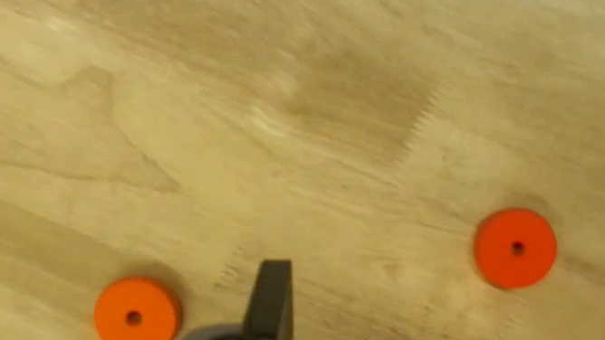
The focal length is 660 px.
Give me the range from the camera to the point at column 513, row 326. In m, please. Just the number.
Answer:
0.304
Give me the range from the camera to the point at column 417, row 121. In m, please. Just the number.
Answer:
0.297
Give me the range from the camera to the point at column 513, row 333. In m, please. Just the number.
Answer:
0.304
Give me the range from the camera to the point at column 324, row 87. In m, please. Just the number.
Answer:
0.295
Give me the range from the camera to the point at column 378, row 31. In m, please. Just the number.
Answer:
0.294
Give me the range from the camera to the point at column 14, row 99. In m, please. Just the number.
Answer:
0.294
